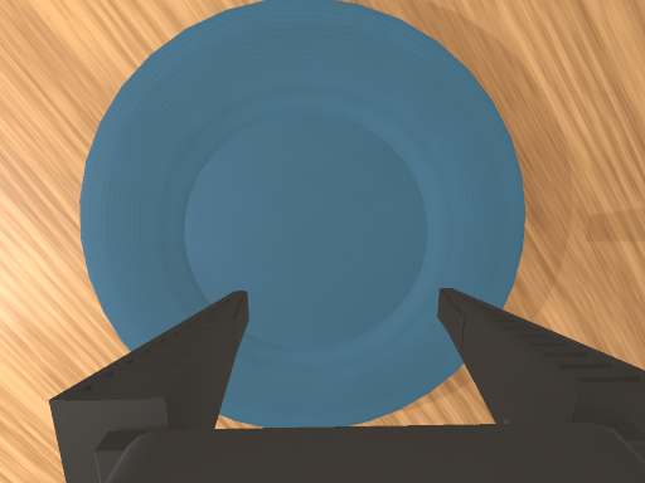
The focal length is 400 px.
- The plate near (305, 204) closer than 10 cm to the fingertips? Answer in JSON.
- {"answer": true}
- Give the lateral move that would center the gripper on pixel (19, 460). Measure in cm. Answer in JSON. Count left as positive.
- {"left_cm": 21}
- Is the gap between the fingertips and pixel (368, 233) smaller than 12 cm? Answer in JSON.
- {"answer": true}
- Is the fingertip distance to pixel (53, 225) shorter than 10 cm? Answer in JSON.
- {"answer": false}
- Forward distance along the tool axis, fingertips to pixel (19, 460) in cm? Answer in JSON.
- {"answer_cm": 8}
